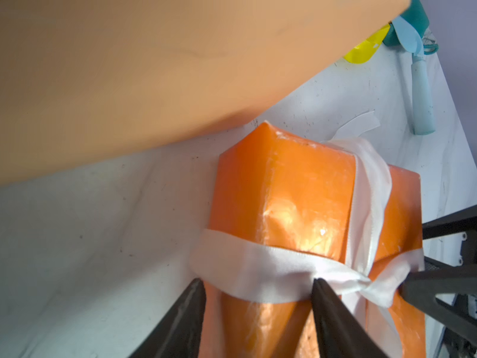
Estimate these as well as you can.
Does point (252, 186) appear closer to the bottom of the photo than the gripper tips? No
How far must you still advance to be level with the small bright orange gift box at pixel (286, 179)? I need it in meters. 0.018 meters
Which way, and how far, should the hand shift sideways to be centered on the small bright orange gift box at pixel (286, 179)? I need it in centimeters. Right 1.1 centimeters
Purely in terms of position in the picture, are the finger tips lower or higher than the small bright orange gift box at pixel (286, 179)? Lower
